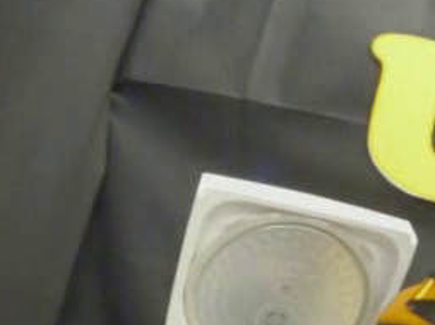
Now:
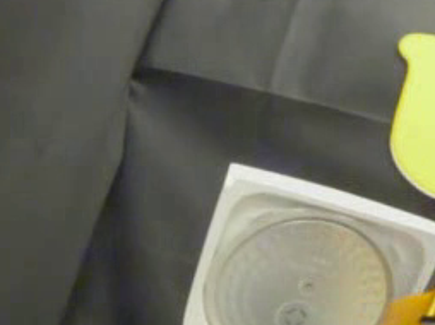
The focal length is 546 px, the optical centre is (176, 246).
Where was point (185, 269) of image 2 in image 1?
[166, 278]
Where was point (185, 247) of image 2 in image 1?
[167, 256]
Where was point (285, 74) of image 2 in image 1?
[261, 80]
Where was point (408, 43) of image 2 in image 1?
[381, 43]
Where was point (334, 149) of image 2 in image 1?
[312, 152]
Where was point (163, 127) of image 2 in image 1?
[143, 138]
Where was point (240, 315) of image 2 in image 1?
[221, 321]
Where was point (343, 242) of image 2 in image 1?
[317, 245]
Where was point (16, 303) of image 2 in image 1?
[8, 316]
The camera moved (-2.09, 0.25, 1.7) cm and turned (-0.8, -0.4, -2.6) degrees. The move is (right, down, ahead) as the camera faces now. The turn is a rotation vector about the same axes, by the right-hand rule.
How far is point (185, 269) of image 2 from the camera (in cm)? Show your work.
Match in image 1: (166, 278)
Lens distortion: too large to triangulate
Depth ≈ 111.0 cm
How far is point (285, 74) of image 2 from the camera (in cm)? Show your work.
Match in image 1: (261, 80)
Lens distortion: too large to triangulate
Depth ≈ 104.5 cm
